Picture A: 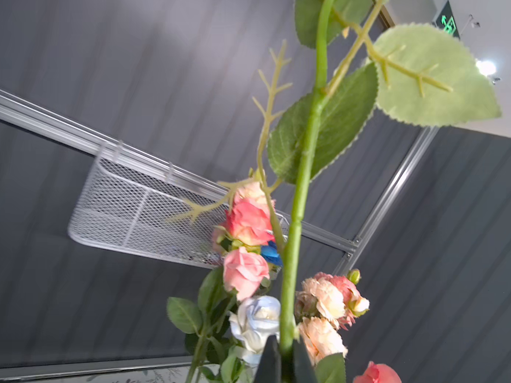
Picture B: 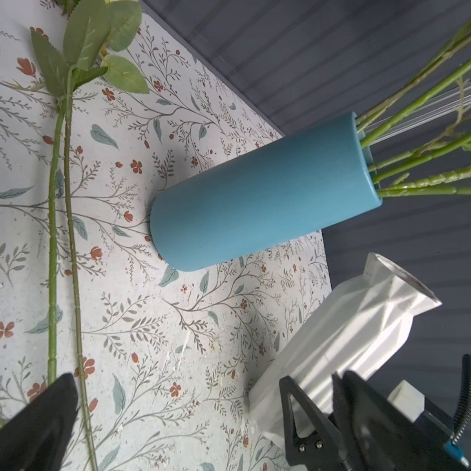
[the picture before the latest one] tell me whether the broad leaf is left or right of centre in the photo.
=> right
